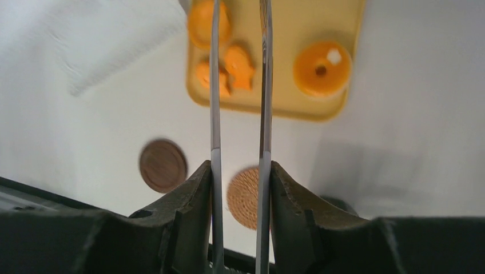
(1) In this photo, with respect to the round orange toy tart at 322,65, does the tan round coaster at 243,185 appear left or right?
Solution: Left
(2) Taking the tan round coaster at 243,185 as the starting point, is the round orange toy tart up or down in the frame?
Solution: Up
